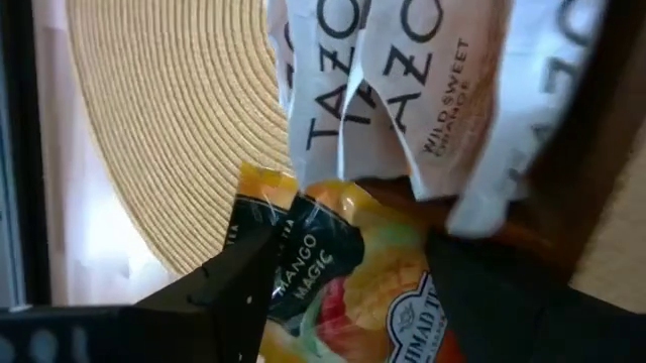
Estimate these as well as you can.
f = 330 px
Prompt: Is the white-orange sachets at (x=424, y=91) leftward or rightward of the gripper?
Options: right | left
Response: right

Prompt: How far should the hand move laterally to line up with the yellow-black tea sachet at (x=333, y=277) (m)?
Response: 0.008 metres left

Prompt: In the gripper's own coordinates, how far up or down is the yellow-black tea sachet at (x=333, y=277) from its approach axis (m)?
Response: 0.010 metres down

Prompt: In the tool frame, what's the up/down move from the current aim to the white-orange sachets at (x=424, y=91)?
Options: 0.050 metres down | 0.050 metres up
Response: 0.050 metres up

